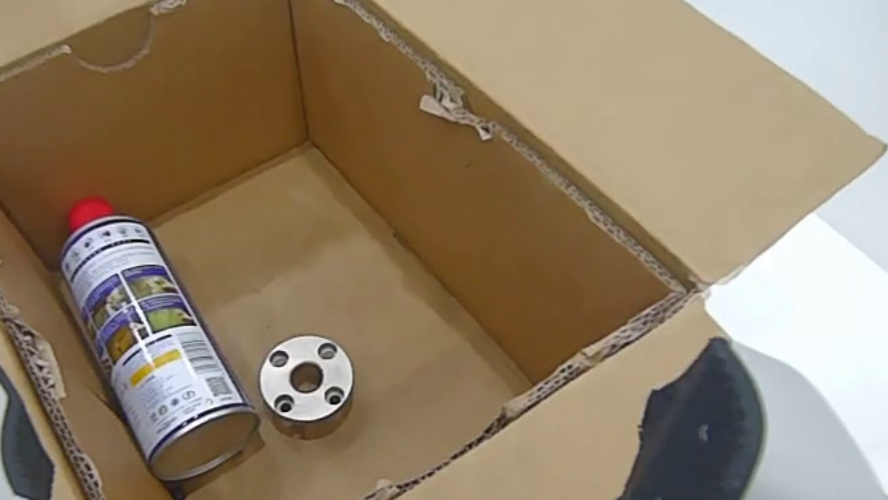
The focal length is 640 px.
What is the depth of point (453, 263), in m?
0.402
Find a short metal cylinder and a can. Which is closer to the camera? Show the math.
Short metal cylinder: at (305, 375), depth: about 39.1 cm
Can: at (186, 410), depth: about 32.8 cm
Depths: 32.8 < 39.1
Closer to the camera: can
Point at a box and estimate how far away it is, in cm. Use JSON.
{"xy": [423, 132], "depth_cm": 34.9}
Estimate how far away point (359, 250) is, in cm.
44.7
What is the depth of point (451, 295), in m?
0.427
